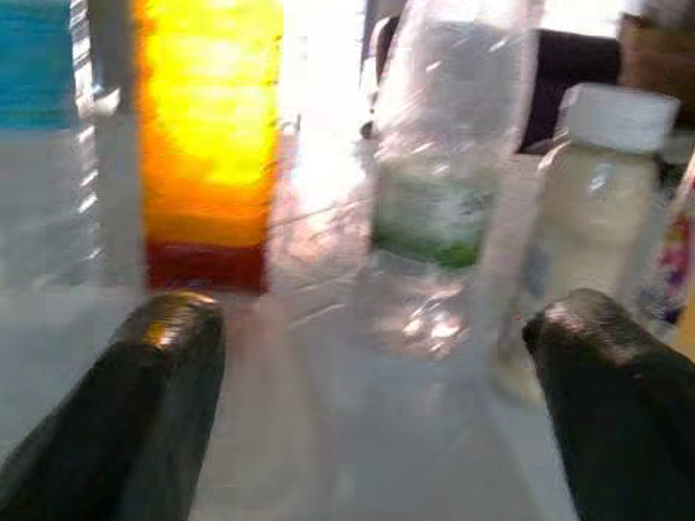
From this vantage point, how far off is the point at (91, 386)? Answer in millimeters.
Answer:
Approximately 66 millimeters
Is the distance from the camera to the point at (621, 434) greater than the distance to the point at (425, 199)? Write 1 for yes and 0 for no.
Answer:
0
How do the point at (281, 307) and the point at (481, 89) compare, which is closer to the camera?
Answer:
The point at (481, 89)
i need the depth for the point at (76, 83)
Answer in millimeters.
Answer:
Approximately 255 millimeters
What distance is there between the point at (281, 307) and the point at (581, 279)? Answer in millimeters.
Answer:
Approximately 149 millimeters
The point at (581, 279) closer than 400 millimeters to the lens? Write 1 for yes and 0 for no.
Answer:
1
